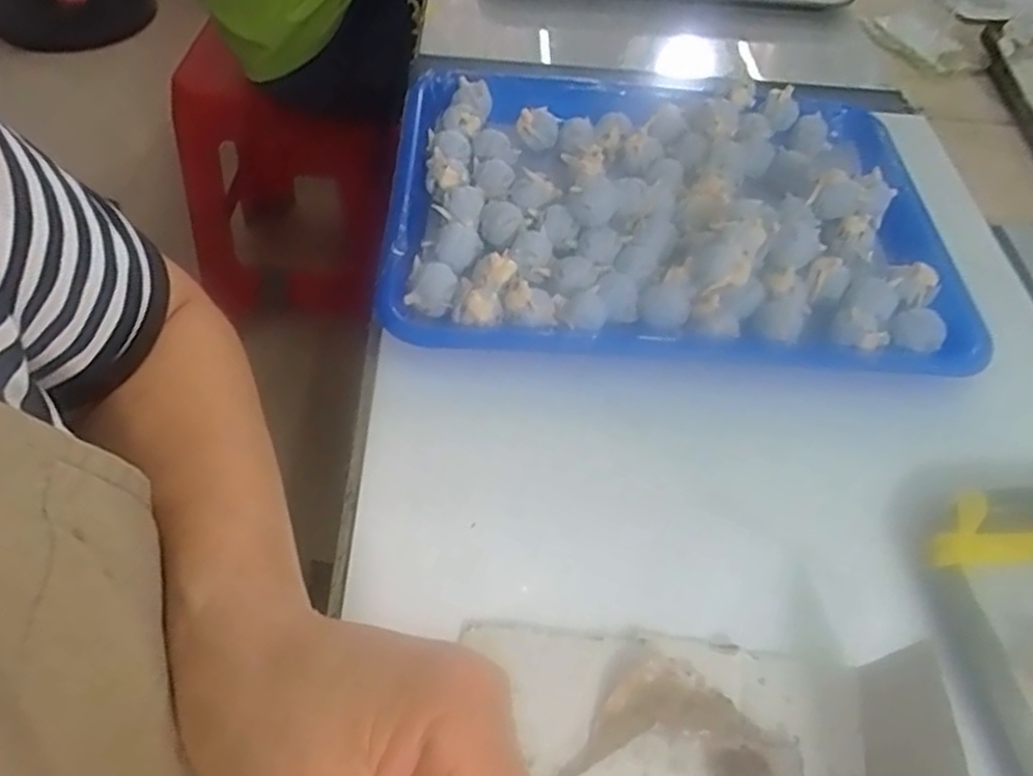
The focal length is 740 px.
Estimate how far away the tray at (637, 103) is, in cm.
45.5
